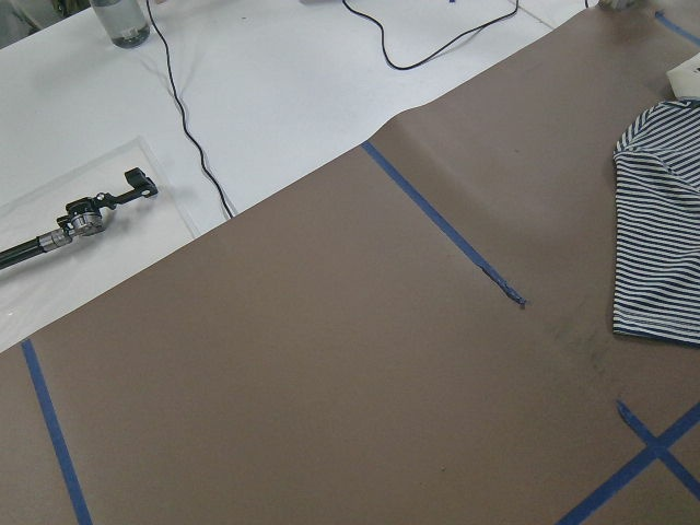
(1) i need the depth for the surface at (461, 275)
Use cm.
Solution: Approximately 48.1 centimetres
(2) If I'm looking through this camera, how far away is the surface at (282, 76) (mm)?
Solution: Approximately 802 millimetres
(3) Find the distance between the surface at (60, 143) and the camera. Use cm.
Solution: Approximately 77.5 centimetres
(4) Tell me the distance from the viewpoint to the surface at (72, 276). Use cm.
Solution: Approximately 65.2 centimetres
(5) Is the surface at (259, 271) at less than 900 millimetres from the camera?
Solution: Yes
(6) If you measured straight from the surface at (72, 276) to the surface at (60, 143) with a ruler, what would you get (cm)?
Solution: Approximately 24.9 centimetres
